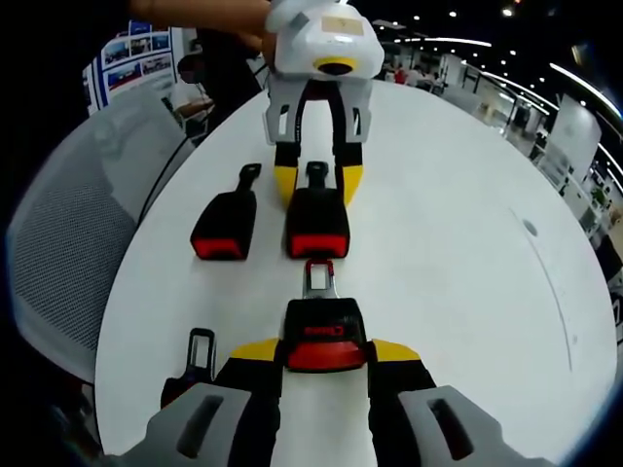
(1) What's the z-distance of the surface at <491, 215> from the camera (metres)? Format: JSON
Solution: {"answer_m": 0.227}
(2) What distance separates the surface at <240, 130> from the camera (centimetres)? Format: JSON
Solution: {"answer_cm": 37.3}
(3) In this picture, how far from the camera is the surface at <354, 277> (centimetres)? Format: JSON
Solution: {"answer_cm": 16.8}
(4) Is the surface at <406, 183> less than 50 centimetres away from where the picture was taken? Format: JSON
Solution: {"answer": true}
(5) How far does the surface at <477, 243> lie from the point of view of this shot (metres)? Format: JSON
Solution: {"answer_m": 0.193}
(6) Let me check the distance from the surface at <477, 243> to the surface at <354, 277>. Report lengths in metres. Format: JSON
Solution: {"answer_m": 0.163}
